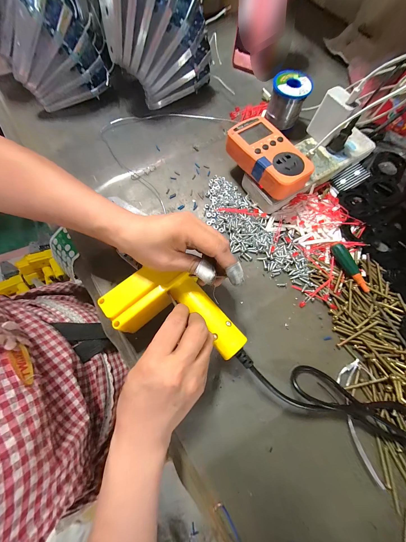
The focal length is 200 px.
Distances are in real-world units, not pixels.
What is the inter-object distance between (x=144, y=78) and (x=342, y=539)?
67.4 centimetres

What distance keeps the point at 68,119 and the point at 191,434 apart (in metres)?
0.540

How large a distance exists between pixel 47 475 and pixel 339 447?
28.9 cm

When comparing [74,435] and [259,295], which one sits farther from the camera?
[259,295]

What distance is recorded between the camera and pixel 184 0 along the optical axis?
0.287 meters

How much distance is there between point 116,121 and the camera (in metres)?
0.359

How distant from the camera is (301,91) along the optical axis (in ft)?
1.040

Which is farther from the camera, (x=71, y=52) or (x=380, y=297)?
(x=71, y=52)

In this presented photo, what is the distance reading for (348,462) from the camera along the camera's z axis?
0.223 m

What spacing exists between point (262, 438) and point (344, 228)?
0.992ft

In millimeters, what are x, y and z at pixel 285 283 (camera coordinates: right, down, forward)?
(117, 17, 278)

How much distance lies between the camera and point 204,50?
1.120 ft

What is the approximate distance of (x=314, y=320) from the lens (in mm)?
266

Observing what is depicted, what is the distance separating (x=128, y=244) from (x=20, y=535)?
0.211 m

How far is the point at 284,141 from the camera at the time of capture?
27.5 cm

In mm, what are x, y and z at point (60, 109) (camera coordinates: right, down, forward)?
(-267, -302, 367)

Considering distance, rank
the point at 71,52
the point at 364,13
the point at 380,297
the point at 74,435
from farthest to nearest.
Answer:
the point at 364,13 → the point at 71,52 → the point at 380,297 → the point at 74,435

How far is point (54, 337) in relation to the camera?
0.238 meters

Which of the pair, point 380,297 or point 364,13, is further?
point 364,13

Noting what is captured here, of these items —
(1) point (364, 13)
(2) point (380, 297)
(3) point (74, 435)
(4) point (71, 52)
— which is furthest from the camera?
(1) point (364, 13)

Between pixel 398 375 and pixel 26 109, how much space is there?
0.713 m

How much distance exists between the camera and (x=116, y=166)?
12.98 inches

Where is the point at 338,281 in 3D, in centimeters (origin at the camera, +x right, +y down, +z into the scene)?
(19.1, 1.5, 27.6)
